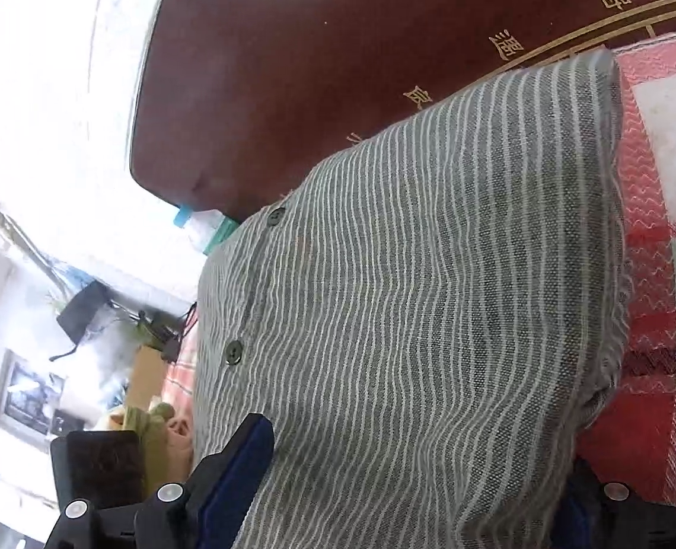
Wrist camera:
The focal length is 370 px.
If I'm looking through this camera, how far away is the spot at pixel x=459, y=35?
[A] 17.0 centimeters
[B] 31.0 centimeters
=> [A]
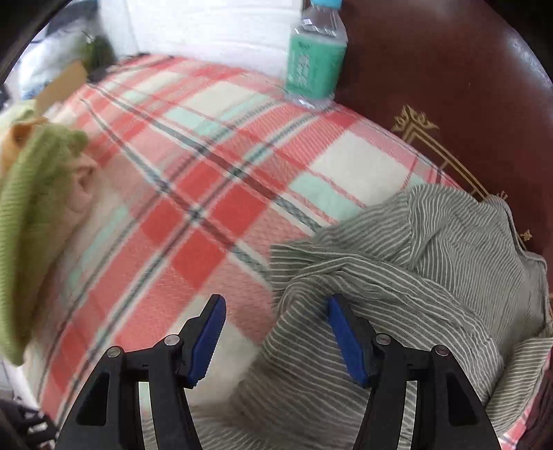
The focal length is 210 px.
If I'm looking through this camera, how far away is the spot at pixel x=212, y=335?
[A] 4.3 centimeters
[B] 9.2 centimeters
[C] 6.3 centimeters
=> [B]
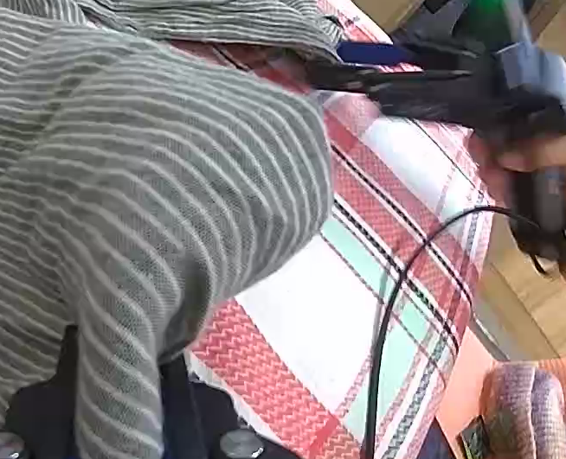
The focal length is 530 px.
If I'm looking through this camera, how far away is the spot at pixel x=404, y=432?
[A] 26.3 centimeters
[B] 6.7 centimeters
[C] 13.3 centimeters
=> [A]
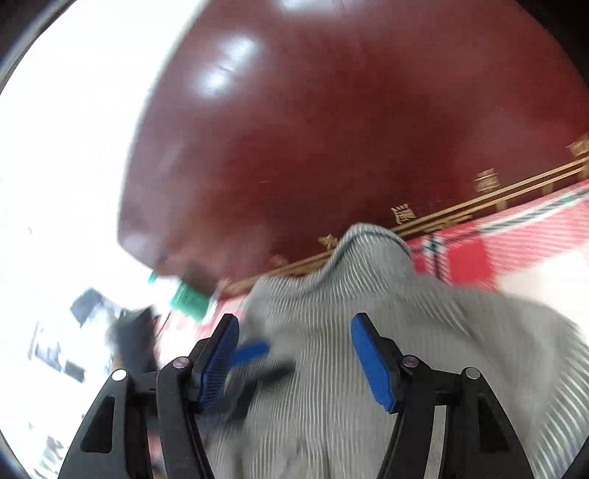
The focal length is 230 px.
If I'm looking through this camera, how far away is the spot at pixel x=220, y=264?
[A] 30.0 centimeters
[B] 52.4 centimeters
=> [A]
